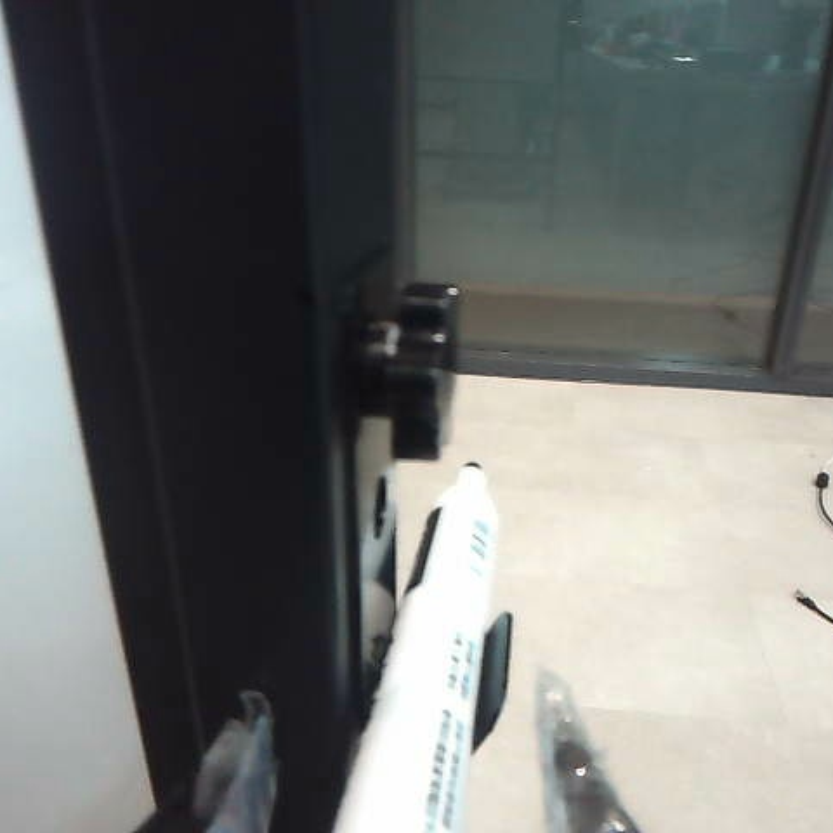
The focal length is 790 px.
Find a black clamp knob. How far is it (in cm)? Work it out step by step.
Location: (410, 351)
Edge pixels: (403, 456), (416, 285)
Size in the image = √((416 − 403)² + (456 − 285)²) = 171 px
Physical size ≈ 2.0 cm
Depth = focal length × physical size / size in the image = 790 × 2.0 / 171 = 9.2 cm
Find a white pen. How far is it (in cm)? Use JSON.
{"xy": [406, 781], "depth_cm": 9.3}
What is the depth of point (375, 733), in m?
0.101
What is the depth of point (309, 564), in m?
0.091
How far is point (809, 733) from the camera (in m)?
1.149
